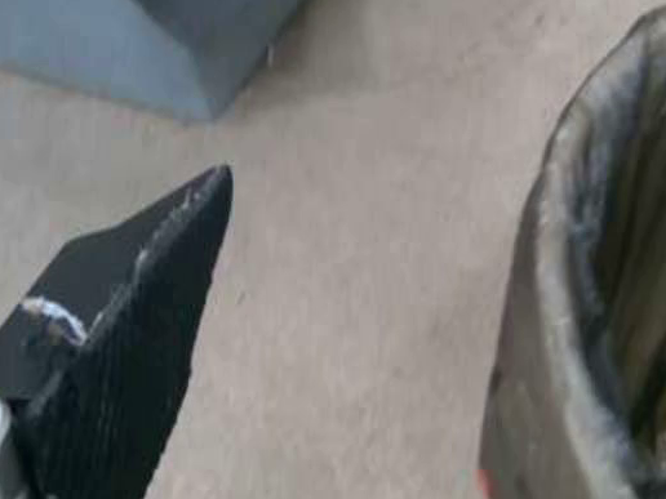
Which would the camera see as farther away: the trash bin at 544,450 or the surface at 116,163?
the surface at 116,163
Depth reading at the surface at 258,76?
71.4 centimetres
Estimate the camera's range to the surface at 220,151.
66.1 centimetres
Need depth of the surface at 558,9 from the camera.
68.1 centimetres
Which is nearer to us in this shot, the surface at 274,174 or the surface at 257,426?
the surface at 257,426
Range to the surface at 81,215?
64.9 centimetres
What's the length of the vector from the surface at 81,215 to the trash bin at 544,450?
56.4 centimetres
